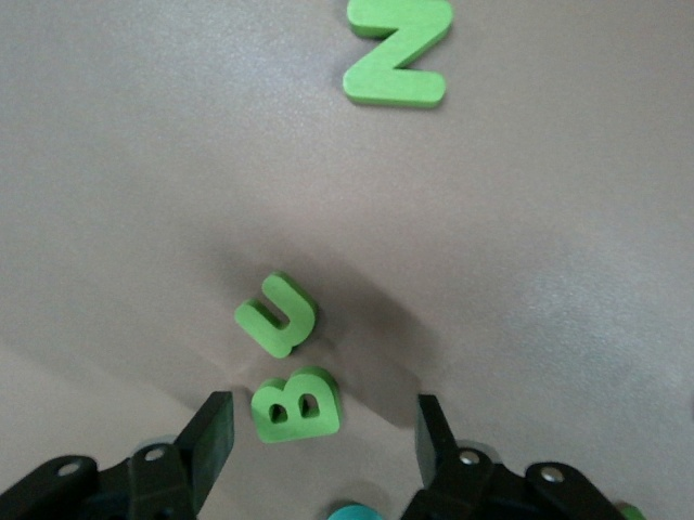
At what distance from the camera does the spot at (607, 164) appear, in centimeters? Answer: 13.8 cm
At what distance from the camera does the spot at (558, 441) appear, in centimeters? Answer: 15.8 cm
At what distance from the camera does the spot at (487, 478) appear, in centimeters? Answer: 10.4 cm
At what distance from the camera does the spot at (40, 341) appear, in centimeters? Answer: 15.6 cm
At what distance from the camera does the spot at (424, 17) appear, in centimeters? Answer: 12.5 cm
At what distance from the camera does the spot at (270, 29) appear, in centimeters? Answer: 13.3 cm
